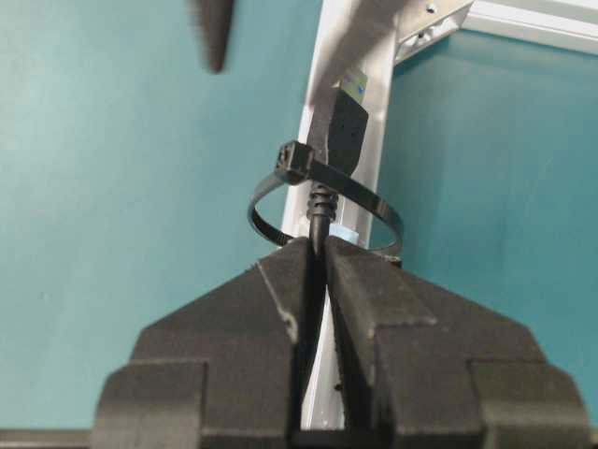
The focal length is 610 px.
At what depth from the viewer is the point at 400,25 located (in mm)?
239

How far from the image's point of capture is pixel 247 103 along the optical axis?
0.803ft

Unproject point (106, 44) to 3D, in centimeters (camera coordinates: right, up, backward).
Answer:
(-7.7, 7.7, -24.9)

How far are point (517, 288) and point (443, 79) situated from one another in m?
0.091

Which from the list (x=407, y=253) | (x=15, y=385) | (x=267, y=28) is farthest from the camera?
(x=267, y=28)

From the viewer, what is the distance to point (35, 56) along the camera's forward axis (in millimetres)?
244

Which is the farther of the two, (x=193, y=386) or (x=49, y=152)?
(x=49, y=152)

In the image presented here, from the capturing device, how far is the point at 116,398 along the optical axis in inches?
2.66

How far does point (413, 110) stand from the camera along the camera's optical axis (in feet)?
0.816

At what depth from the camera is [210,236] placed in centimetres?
22.6

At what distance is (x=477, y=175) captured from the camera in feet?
0.793

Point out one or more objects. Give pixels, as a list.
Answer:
- wire (320, 210)

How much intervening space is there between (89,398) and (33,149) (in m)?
0.097

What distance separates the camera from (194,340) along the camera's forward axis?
0.076m

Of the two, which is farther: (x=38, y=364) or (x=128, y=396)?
(x=38, y=364)

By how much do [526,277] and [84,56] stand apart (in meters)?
0.195

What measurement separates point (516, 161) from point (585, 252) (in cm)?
4.4

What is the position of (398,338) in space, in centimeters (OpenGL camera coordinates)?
(1.3, -1.4, -7.9)
